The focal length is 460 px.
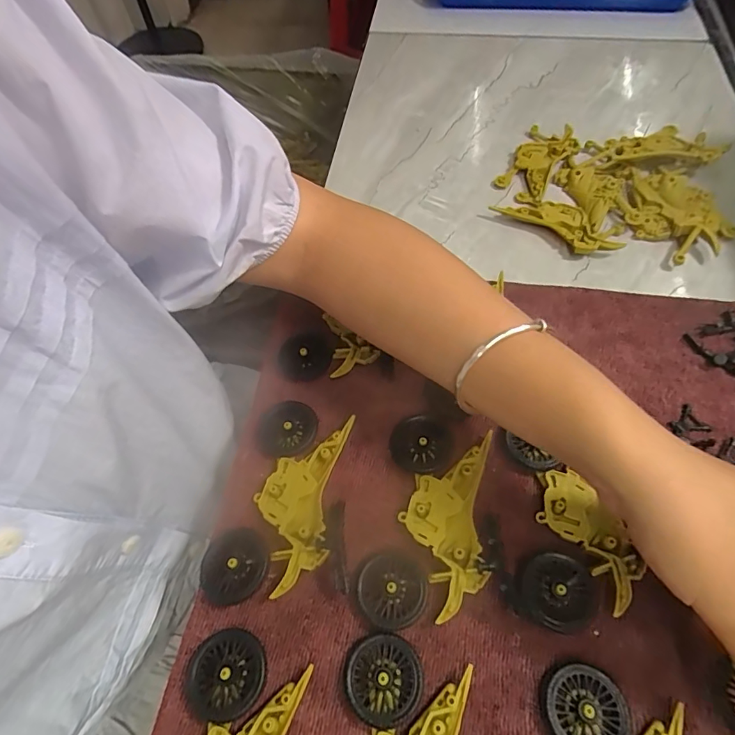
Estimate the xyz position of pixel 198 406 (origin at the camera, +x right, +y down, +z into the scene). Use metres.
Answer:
(-0.105, 0.024, 0.287)

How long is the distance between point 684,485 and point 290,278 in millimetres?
210

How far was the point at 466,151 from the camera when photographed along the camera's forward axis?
442mm

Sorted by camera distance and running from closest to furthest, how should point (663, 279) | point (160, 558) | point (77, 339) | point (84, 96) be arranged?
1. point (84, 96)
2. point (77, 339)
3. point (160, 558)
4. point (663, 279)

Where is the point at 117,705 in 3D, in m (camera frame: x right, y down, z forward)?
(-0.158, 0.214, 0.291)

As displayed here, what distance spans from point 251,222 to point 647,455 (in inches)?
7.67

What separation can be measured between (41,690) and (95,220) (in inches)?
8.98

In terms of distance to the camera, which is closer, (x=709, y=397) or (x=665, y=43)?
(x=709, y=397)

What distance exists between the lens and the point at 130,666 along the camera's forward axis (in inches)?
10.82

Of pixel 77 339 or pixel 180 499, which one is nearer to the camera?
pixel 77 339

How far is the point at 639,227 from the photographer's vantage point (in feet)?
1.208

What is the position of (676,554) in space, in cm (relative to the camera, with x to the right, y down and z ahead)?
(11.5, 7.0, 17.2)

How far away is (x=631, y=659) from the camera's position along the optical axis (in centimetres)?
22.8

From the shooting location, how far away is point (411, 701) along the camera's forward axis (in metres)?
0.218

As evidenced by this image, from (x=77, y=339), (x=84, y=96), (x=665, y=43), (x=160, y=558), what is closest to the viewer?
(x=84, y=96)

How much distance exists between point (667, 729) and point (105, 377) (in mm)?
298

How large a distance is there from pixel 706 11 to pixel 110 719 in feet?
2.905

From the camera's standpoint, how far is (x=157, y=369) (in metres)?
0.257

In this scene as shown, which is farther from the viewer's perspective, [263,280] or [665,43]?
[665,43]

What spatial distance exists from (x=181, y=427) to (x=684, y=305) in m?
0.353

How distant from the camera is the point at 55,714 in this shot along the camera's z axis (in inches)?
9.11

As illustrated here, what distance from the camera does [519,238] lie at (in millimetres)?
386

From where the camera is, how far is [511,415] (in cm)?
21.6
